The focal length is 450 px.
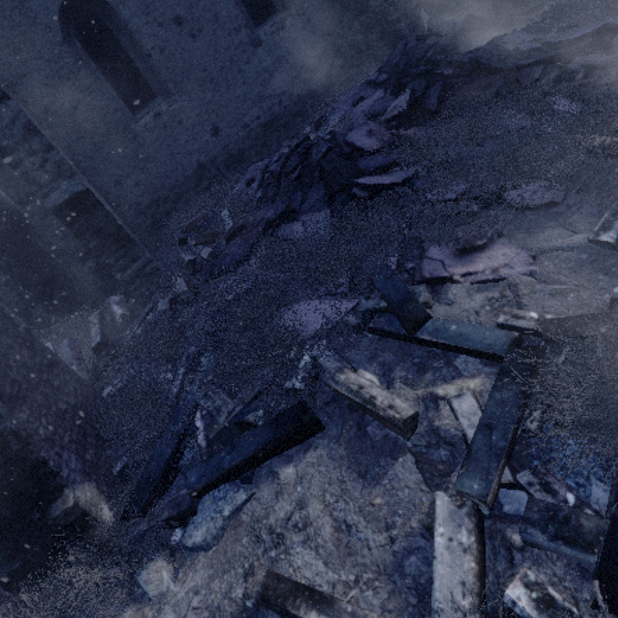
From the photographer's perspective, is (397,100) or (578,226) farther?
(397,100)

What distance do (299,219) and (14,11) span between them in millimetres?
5452

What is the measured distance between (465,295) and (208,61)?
6.44 m

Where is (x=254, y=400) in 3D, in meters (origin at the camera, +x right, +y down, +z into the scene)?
(-0.53, 0.83, 4.27)

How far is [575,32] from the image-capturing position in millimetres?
5509

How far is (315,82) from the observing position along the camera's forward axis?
8.75m

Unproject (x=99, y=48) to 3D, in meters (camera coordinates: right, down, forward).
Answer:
(-3.54, -4.41, 6.77)

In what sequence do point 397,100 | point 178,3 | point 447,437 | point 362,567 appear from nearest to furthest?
1. point 362,567
2. point 447,437
3. point 397,100
4. point 178,3

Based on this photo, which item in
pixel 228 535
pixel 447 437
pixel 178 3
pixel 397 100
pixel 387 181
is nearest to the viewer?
pixel 447 437

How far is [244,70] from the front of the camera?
793 cm

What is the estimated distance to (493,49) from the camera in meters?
5.91

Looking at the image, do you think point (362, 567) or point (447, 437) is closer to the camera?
point (362, 567)

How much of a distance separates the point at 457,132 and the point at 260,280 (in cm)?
303

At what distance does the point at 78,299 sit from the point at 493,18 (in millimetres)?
8541

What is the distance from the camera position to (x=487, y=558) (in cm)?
280

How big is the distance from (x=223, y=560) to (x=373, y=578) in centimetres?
117

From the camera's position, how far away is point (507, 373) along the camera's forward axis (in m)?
3.27

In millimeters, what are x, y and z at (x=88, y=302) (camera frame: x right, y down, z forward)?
(-3966, -125, 7668)

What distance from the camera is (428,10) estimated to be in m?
9.27

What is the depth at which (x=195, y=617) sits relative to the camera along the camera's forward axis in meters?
3.30

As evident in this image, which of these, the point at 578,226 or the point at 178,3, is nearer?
the point at 578,226

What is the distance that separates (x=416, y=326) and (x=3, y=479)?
364 centimetres

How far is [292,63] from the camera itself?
8.35 m
